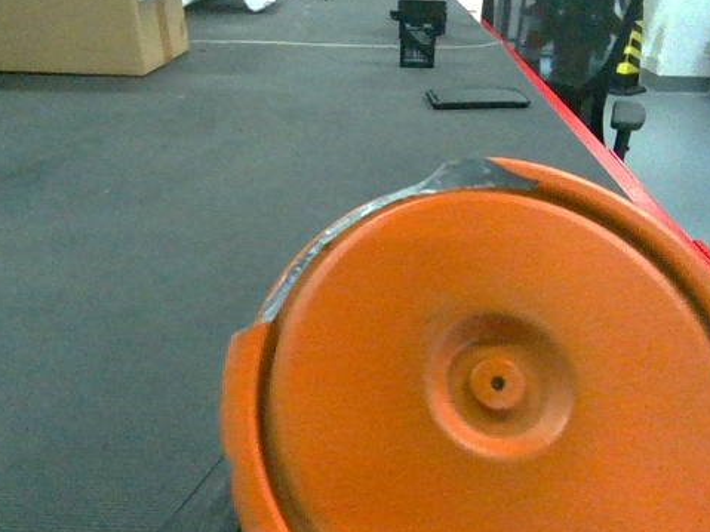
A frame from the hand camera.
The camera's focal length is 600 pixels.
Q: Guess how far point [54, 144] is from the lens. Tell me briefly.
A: About 84.2 centimeters from the camera.
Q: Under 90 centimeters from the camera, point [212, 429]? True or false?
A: true
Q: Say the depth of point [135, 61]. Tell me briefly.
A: It's roughly 115.5 centimeters from the lens.
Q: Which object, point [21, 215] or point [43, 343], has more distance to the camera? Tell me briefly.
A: Point [21, 215].
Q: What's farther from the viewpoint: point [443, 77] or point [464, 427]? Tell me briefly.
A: Point [443, 77], I'd say.
